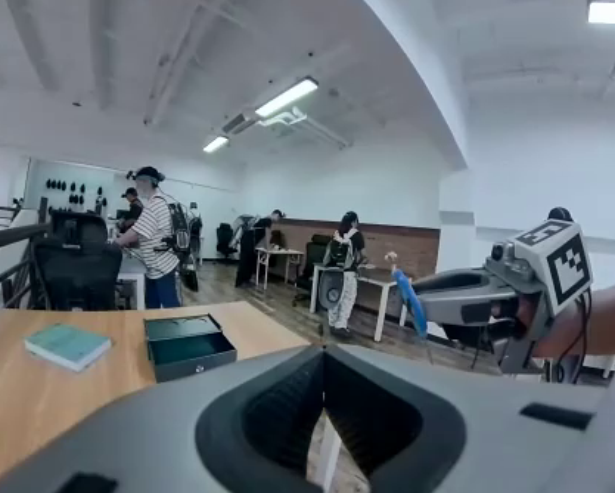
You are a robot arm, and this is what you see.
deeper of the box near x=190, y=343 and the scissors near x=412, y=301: the box
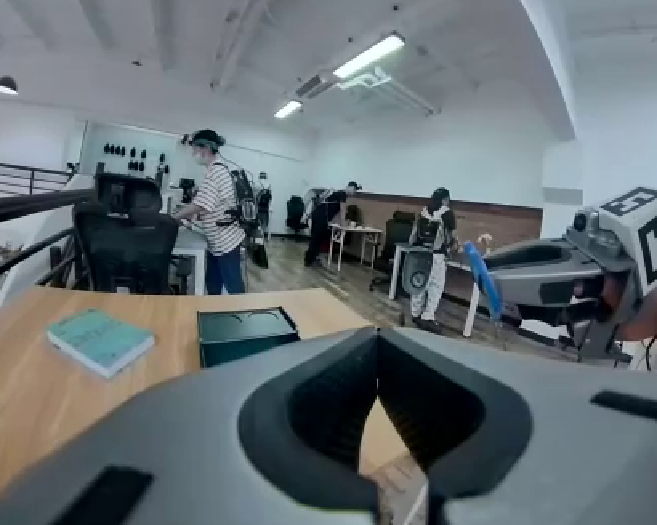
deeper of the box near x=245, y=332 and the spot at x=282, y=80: the spot at x=282, y=80
